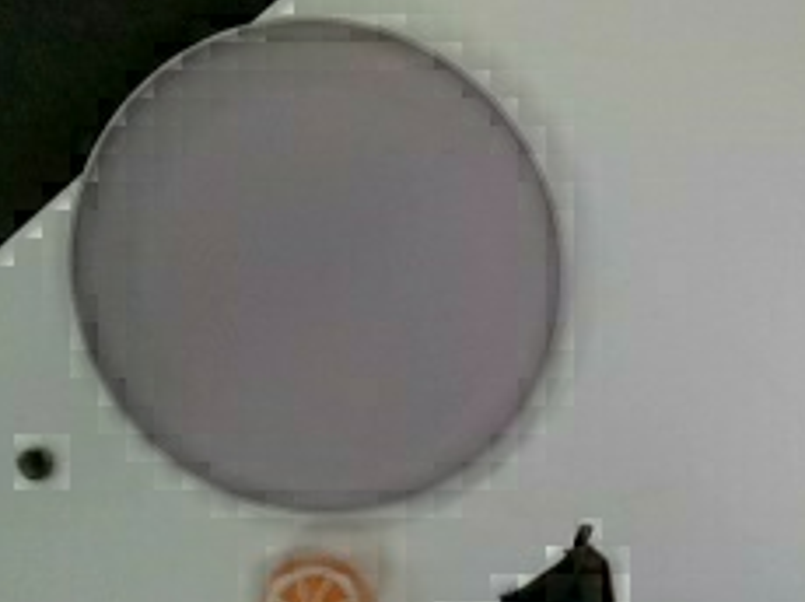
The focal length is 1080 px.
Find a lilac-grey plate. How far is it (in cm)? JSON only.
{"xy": [316, 264], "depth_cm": 54.6}
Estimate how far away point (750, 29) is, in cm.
56.5
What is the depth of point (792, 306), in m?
0.56
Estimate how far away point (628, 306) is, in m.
0.56
